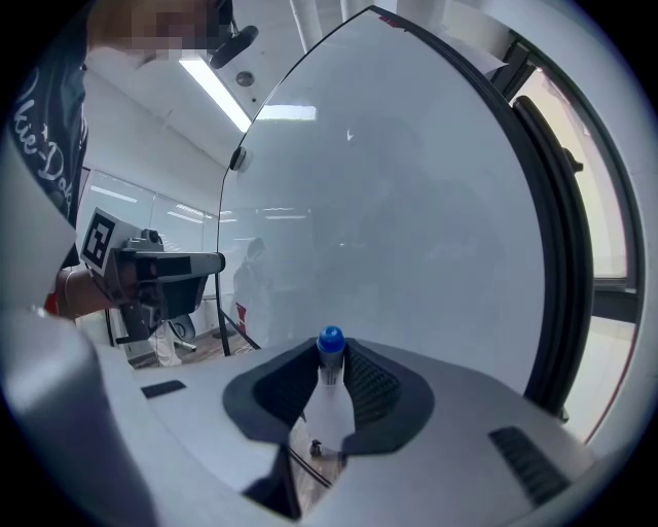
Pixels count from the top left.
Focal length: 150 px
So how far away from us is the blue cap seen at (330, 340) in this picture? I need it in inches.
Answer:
3.7 in
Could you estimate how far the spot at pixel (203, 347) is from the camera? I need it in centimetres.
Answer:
218.5 cm
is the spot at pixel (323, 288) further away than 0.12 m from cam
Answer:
yep
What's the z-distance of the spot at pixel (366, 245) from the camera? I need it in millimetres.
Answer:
162 mm
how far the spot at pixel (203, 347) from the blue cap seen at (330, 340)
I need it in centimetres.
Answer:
351.9 cm
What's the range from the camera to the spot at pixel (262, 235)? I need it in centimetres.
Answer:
34.4 cm
